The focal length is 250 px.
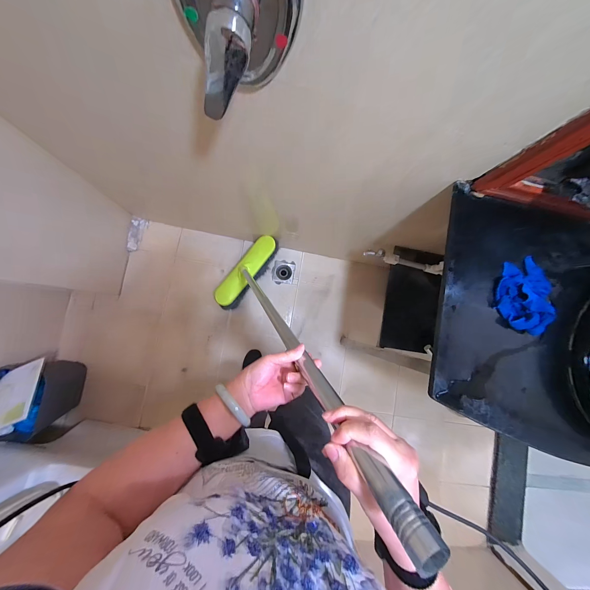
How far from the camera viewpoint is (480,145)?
67.2cm

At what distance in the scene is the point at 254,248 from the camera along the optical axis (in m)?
1.123

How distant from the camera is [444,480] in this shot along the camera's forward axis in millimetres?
1318

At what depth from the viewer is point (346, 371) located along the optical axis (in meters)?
1.386

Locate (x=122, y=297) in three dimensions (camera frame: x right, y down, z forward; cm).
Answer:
(-85.5, 1.1, 124.1)

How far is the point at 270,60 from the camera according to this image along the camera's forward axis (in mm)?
329

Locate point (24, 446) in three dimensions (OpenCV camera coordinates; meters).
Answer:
(-1.009, 0.566, 0.932)

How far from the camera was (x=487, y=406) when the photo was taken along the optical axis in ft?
1.673

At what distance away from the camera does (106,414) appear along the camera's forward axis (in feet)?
3.921

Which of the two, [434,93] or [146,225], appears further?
[146,225]

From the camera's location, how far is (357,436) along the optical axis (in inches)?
8.93

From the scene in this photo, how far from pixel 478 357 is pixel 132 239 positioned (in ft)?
4.576

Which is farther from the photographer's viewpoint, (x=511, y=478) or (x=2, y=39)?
(x=511, y=478)

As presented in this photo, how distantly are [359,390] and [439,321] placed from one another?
3.186 ft

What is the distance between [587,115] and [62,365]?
5.113ft

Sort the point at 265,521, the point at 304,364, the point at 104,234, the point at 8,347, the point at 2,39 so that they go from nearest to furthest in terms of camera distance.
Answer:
the point at 265,521 < the point at 304,364 < the point at 2,39 < the point at 8,347 < the point at 104,234

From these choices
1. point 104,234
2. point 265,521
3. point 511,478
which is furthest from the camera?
point 511,478

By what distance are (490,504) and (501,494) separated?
7.4 centimetres

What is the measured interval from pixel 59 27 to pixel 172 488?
4.215 ft

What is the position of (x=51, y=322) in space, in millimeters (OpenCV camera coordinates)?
(-1062, 118, 1092)

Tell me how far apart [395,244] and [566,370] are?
0.555 meters

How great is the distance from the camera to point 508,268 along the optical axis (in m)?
0.518

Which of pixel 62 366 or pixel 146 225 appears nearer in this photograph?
pixel 62 366
